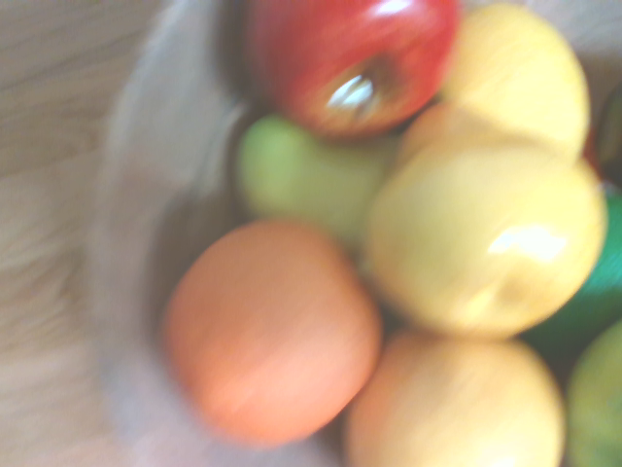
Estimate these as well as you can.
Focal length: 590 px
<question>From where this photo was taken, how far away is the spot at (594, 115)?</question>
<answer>about 28.3cm</answer>
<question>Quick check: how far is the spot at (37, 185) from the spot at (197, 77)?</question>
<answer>about 15.3cm</answer>
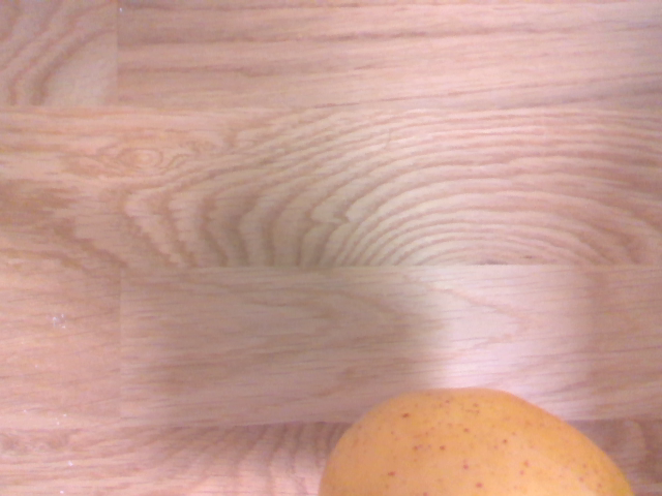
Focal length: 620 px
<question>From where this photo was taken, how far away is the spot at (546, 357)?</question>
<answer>about 21.3cm</answer>
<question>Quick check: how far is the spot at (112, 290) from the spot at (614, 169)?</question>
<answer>about 17.0cm</answer>
